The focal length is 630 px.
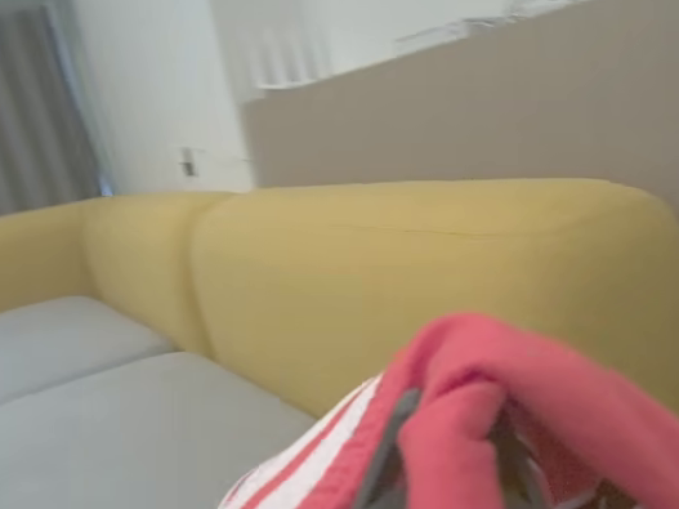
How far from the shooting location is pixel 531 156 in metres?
0.971

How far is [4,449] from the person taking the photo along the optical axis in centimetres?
107.5

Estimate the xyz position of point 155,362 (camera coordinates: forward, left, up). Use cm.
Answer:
(137.9, 38.3, -22.8)

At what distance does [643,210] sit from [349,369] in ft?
1.611

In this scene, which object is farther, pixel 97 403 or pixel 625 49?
pixel 97 403

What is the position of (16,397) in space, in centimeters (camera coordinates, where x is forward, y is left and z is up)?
(139.8, 66.9, -30.1)

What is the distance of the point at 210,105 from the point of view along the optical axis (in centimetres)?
204.8

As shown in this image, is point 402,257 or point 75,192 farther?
point 75,192

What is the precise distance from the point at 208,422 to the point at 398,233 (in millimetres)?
455

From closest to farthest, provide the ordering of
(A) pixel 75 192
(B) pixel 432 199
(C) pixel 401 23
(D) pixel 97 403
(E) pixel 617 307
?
(E) pixel 617 307
(B) pixel 432 199
(D) pixel 97 403
(C) pixel 401 23
(A) pixel 75 192

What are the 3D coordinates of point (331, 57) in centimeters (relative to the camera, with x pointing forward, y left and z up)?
(178.8, 1.8, 53.4)

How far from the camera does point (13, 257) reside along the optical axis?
93.78 inches

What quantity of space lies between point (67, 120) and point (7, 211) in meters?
0.518

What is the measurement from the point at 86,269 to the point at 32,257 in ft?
0.576

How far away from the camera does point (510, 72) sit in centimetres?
97.9

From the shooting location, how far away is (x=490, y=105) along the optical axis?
40.64 inches

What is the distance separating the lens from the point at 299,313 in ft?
3.563

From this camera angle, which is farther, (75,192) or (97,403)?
(75,192)

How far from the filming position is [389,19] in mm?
1541

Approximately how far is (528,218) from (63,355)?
1.322 m

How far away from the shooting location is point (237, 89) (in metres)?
1.894

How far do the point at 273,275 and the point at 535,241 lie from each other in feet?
2.009

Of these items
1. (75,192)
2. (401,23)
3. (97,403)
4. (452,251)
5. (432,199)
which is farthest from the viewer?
(75,192)
